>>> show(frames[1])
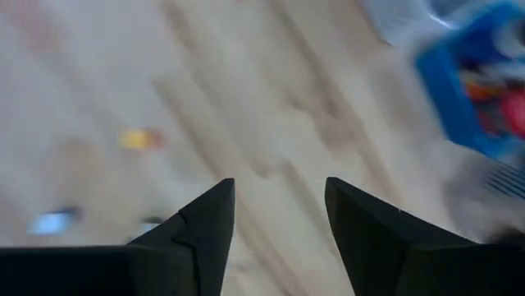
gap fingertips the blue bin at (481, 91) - 325 mm
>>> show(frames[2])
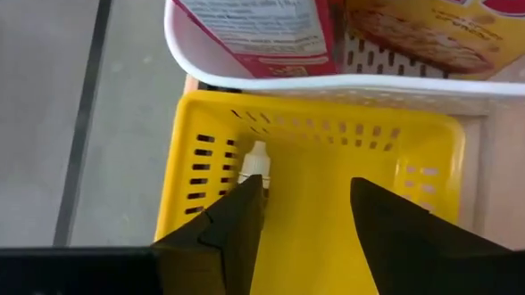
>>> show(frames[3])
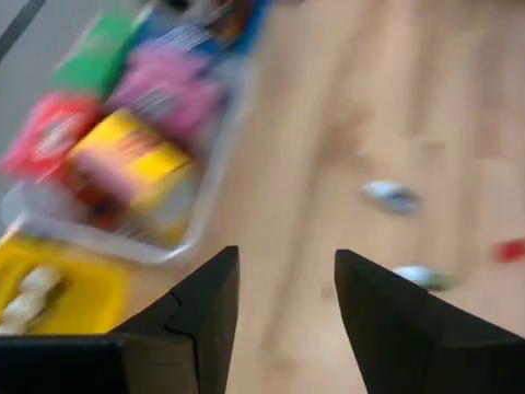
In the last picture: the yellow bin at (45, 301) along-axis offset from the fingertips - 161 mm
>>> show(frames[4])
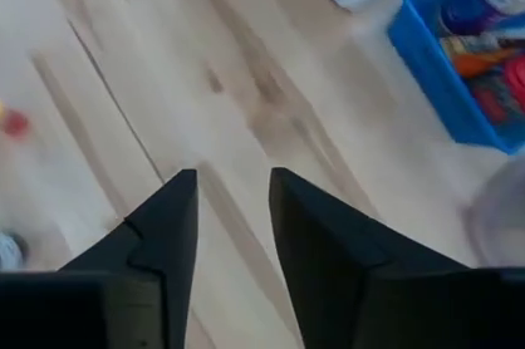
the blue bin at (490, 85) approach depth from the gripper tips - 210 mm
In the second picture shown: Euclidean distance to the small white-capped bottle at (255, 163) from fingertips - 55 mm
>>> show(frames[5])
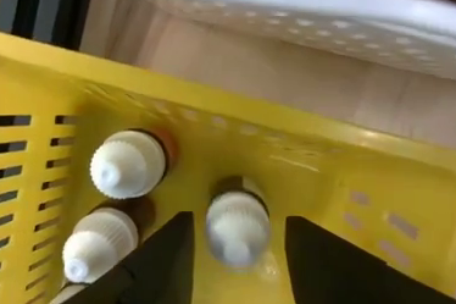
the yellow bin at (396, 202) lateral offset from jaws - 38 mm right
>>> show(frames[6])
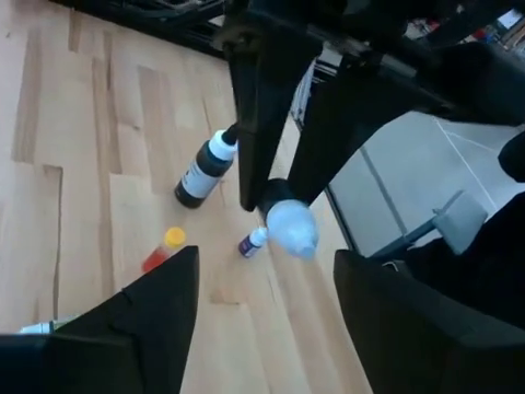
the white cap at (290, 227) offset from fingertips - 8 mm right, then 5 mm up, then 13 mm forward
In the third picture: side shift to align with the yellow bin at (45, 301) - 195 mm left
